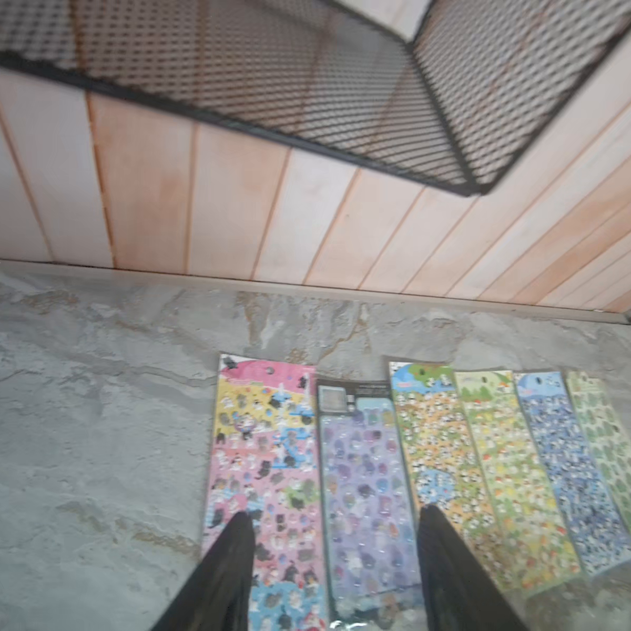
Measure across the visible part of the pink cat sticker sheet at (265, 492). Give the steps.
True size ≈ 9.3 cm
Edges: (208, 494), (320, 491)
Size in the image = sqrt((320 - 208)^2 + (494 - 491)^2) = 112 px
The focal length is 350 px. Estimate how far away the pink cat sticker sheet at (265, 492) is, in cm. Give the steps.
Depth = focal length * true size / size in the image = 350 * 9.3 / 112 = 29.1 cm
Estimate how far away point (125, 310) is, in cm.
31.7
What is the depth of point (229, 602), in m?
0.072
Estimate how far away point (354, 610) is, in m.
0.281
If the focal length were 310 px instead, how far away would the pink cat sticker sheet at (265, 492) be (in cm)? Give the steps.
Depth = focal length * true size / size in the image = 310 * 9.3 / 112 = 25.7 cm
